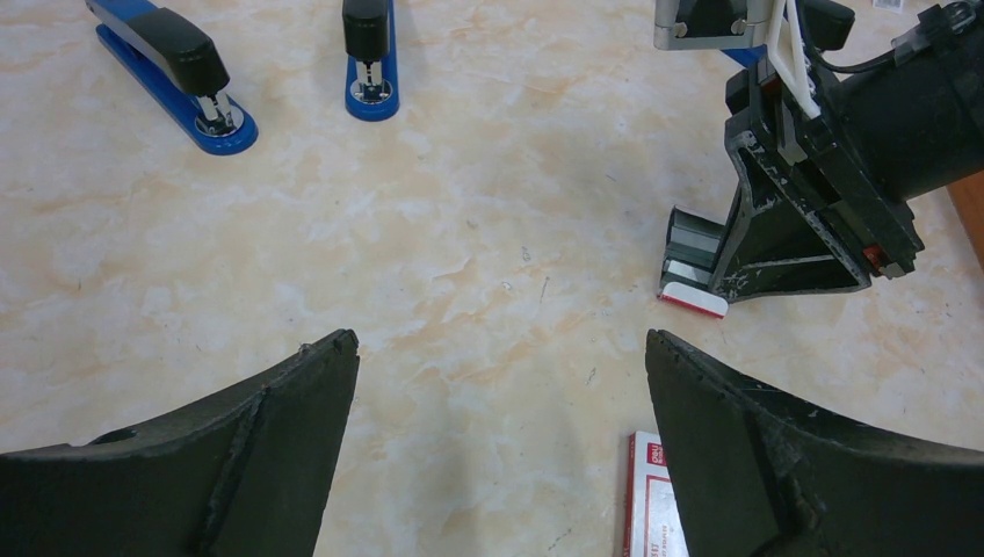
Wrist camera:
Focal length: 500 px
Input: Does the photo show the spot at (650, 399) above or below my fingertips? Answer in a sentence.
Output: In the photo, the spot at (650, 399) is below the fingertips.
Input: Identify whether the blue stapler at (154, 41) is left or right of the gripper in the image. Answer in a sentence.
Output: Pretty sure it's left.
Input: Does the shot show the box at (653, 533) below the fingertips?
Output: Yes.
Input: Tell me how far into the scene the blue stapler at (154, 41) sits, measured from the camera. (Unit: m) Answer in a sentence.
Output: Its depth is about 0.272 m.
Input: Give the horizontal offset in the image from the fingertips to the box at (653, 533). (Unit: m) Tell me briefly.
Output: Roughly 0.068 m right.
